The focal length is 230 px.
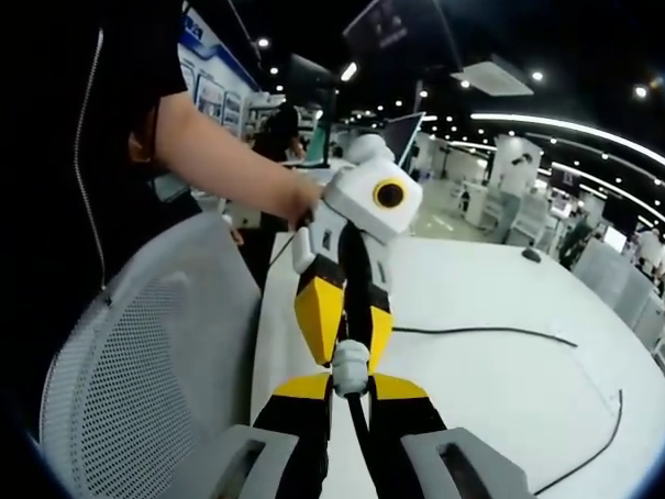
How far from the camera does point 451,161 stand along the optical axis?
4.909 meters

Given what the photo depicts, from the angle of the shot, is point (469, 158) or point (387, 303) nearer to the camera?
point (387, 303)

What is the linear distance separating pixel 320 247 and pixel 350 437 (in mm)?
192

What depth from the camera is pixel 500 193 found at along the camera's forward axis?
9.212ft

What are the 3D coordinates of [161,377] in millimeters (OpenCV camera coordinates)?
(-153, 109, 139)

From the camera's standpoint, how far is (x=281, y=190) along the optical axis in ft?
0.912

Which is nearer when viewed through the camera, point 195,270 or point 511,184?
point 195,270

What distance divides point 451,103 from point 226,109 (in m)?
4.391

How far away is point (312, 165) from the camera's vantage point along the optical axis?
141.7 centimetres

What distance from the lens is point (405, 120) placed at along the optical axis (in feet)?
2.140

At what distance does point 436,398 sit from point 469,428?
61mm

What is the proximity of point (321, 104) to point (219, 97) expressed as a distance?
7.721ft

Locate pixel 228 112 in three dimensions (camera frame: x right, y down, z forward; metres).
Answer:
(-1.689, -2.220, 3.012)

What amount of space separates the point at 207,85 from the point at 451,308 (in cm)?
345.7

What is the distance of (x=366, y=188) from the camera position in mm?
186

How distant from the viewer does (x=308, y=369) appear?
25.7cm

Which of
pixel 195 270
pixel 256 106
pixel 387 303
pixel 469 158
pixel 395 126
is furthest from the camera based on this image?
pixel 469 158

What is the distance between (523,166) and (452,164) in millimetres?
2516

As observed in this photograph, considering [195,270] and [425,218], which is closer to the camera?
[195,270]

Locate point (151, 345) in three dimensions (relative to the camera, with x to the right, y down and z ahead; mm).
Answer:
(-166, 84, 150)

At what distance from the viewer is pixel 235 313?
0.295m

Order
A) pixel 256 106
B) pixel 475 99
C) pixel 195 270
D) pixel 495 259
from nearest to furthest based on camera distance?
pixel 195 270 → pixel 495 259 → pixel 475 99 → pixel 256 106

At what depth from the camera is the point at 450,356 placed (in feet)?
0.928
